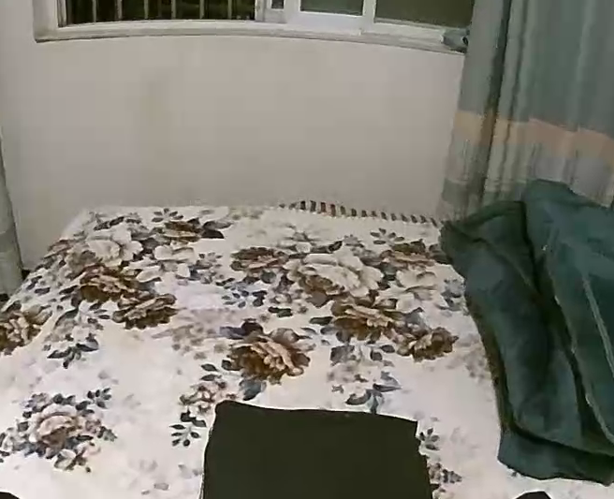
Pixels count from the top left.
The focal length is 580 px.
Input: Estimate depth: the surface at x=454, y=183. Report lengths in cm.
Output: 164.8 cm
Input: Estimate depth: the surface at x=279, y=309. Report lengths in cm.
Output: 115.8 cm
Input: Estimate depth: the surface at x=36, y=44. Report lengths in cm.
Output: 157.1 cm
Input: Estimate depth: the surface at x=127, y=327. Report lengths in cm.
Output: 107.7 cm
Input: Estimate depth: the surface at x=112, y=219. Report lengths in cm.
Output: 148.1 cm
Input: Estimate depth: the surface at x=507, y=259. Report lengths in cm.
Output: 113.8 cm
